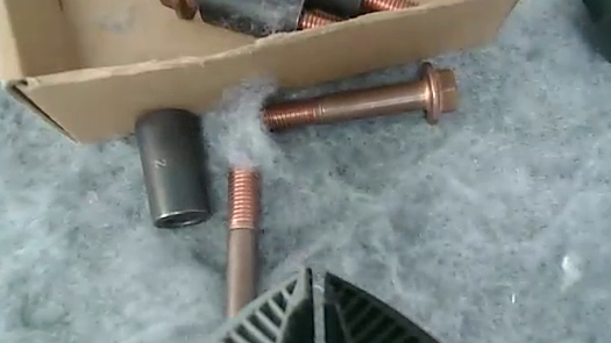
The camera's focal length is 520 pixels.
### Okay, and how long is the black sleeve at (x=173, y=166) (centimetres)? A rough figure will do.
The real-world length of the black sleeve at (x=173, y=166) comes to approximately 4 cm.

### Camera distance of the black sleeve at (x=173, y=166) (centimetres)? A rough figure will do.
The distance from the camera to the black sleeve at (x=173, y=166) is 16 cm.

